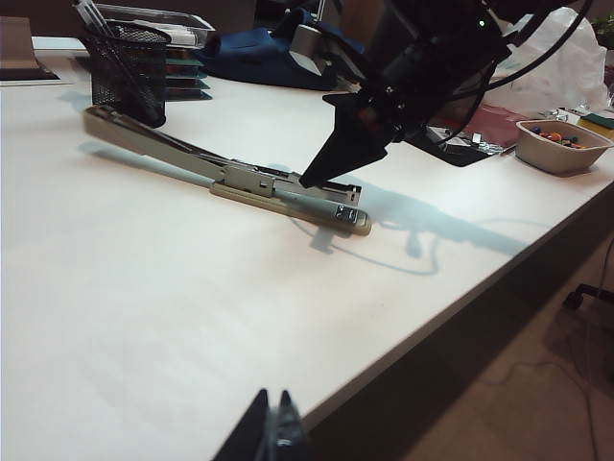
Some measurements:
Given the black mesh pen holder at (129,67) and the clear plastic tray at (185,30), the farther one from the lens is the clear plastic tray.
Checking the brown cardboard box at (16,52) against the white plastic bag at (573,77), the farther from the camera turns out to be the white plastic bag.
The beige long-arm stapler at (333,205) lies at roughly 0.43m from the camera.
